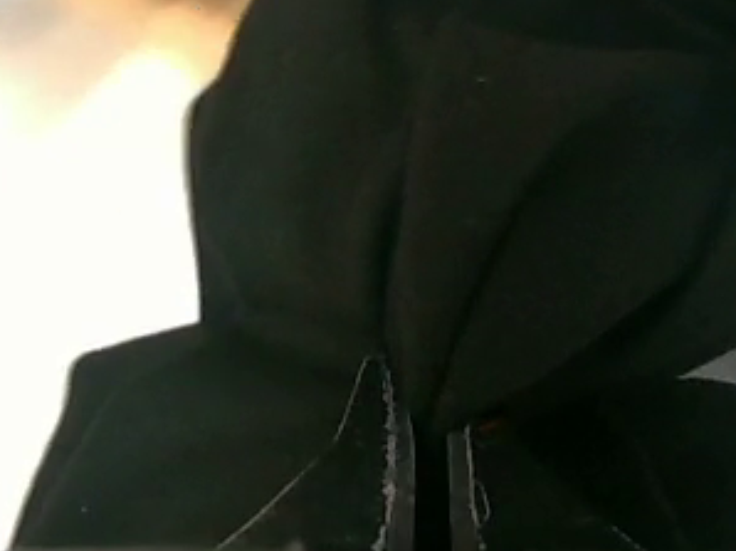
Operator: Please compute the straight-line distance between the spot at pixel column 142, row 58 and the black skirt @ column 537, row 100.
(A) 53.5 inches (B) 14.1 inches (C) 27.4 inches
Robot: (B) 14.1 inches
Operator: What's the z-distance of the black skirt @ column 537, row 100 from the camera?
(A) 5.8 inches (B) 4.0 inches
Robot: (A) 5.8 inches
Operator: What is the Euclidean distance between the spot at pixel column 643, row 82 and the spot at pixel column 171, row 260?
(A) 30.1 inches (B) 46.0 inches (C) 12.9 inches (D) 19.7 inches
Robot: (C) 12.9 inches
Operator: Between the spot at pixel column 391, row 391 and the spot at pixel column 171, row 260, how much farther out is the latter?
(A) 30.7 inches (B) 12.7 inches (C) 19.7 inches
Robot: (B) 12.7 inches
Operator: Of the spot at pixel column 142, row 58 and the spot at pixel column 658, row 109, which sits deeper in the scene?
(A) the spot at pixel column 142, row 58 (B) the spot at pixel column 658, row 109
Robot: (A) the spot at pixel column 142, row 58
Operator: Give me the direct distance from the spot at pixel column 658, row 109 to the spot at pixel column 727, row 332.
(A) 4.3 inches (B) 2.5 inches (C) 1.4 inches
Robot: (C) 1.4 inches
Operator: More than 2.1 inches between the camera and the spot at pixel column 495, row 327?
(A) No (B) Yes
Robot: (B) Yes
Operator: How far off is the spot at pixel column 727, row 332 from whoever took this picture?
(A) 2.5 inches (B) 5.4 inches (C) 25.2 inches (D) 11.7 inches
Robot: (B) 5.4 inches
